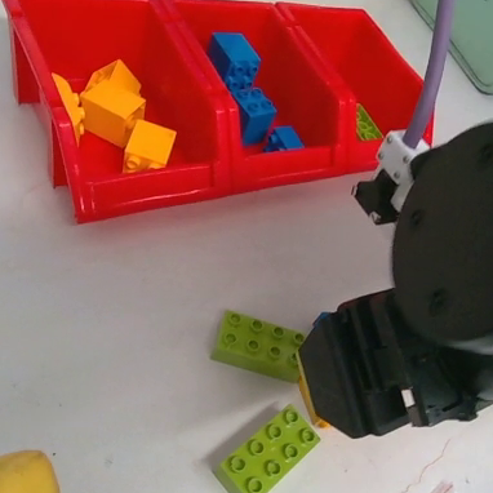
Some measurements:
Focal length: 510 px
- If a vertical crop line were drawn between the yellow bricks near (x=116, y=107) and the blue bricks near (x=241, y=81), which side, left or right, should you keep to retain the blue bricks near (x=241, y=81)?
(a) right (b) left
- (a) right
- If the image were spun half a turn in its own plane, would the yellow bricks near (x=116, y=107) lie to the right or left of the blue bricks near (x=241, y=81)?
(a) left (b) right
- (b) right
